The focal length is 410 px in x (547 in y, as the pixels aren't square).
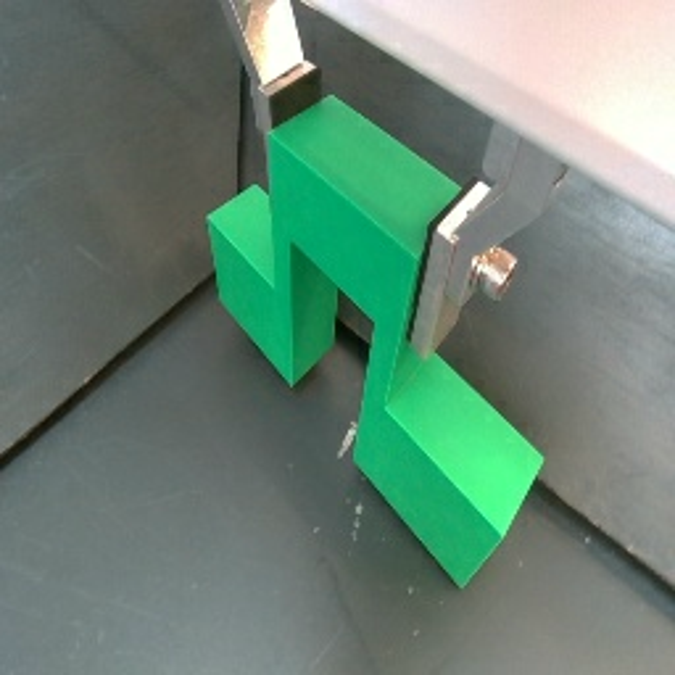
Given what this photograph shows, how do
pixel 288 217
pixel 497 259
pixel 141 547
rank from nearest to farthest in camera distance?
pixel 497 259 < pixel 288 217 < pixel 141 547

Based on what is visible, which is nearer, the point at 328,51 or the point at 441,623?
the point at 441,623

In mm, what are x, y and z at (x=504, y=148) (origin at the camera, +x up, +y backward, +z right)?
(32, -92, 39)

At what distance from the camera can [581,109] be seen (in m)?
0.062

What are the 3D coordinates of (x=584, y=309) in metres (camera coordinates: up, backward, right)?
(0.010, -0.179, 0.111)

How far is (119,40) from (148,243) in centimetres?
8.6

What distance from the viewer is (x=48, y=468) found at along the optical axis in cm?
19.5

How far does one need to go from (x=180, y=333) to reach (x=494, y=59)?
0.686 feet

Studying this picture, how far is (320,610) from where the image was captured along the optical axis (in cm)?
16.5

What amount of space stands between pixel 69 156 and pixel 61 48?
0.139 feet

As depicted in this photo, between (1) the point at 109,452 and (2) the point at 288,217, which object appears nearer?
(2) the point at 288,217

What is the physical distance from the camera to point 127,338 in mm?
223

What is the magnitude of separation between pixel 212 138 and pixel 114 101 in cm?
5.5

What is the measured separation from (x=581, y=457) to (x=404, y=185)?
0.121m

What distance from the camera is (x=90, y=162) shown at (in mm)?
216

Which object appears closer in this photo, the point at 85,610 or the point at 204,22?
the point at 85,610

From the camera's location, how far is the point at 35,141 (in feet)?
0.665

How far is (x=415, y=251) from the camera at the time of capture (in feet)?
0.381

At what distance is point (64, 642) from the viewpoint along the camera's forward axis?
15.7cm

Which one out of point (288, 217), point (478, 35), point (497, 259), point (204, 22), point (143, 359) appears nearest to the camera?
point (478, 35)

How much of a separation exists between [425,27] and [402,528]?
151mm

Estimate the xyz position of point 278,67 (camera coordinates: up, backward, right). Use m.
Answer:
(0.071, -0.142, -0.018)

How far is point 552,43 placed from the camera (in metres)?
0.062
